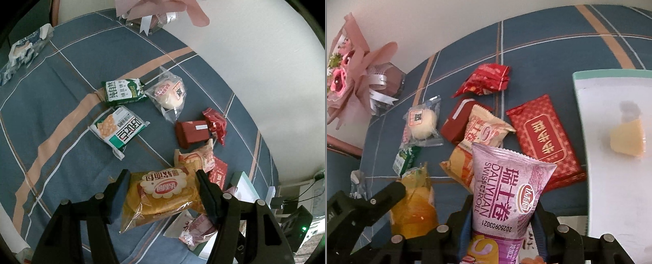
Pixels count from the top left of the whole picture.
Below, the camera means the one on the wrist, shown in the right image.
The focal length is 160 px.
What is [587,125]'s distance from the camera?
14.9cm

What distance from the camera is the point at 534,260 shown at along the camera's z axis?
0.351 ft

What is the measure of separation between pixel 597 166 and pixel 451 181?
0.183m

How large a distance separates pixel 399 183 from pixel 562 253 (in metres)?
0.134

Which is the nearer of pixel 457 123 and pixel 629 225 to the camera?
pixel 629 225

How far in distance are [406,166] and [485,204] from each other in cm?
22.4

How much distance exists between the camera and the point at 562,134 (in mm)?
152

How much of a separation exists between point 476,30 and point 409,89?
0.246m

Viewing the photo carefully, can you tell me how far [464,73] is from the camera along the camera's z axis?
0.961ft

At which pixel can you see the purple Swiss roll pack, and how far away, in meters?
(505, 195), 0.086 meters

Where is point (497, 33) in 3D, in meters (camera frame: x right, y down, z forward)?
(0.014, -0.225, 0.306)

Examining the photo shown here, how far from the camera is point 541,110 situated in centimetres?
17.6

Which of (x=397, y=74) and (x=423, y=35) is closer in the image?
(x=423, y=35)

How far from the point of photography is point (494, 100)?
0.737ft

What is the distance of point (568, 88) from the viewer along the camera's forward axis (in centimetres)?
17.8

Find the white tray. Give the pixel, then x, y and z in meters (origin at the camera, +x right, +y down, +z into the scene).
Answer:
[626, 195], at (0.133, 0.055, 0.101)

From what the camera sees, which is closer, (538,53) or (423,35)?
(538,53)

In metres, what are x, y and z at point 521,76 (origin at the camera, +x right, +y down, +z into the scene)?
(0.045, -0.084, 0.221)

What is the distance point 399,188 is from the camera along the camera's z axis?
11.5 centimetres
